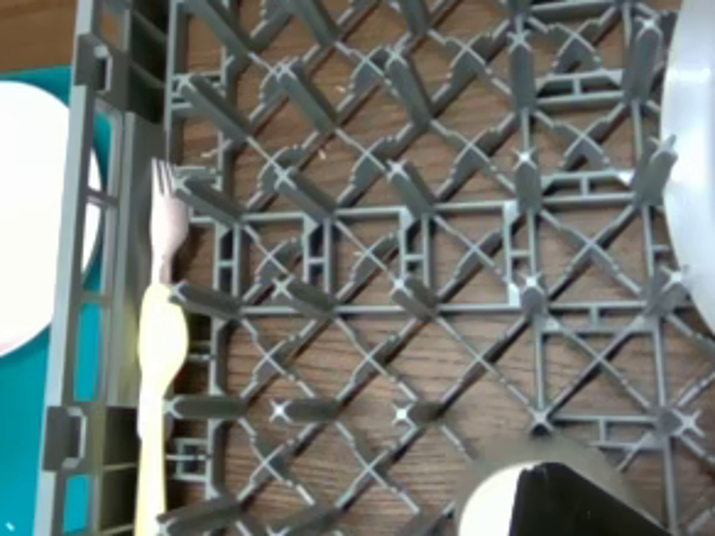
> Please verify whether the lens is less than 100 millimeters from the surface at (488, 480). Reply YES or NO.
NO
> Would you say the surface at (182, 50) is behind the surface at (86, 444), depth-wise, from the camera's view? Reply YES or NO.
YES
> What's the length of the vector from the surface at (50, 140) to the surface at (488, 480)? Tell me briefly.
About 351 millimeters apart.
